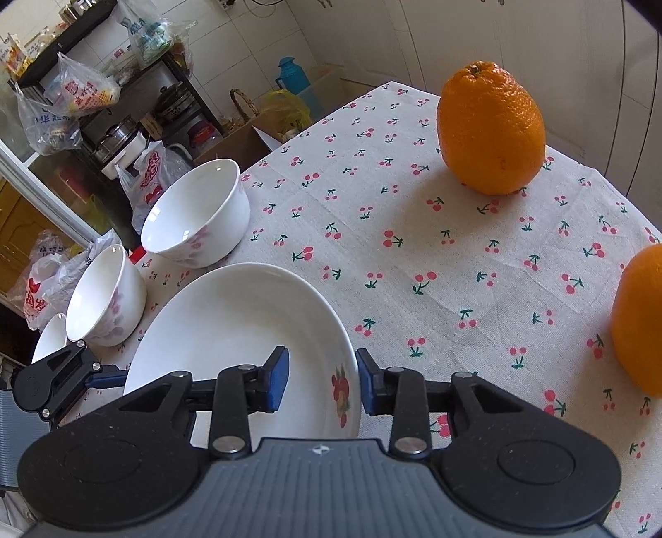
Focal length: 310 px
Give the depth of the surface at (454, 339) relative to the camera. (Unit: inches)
6.4 inches.
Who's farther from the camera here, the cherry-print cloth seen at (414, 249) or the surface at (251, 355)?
The cherry-print cloth seen at (414, 249).
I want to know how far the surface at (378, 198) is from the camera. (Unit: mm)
237 millimeters.
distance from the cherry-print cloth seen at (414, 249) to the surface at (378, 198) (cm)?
6.0 centimeters.
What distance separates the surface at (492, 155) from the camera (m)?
0.158 meters.
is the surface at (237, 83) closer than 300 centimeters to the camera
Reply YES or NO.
YES.
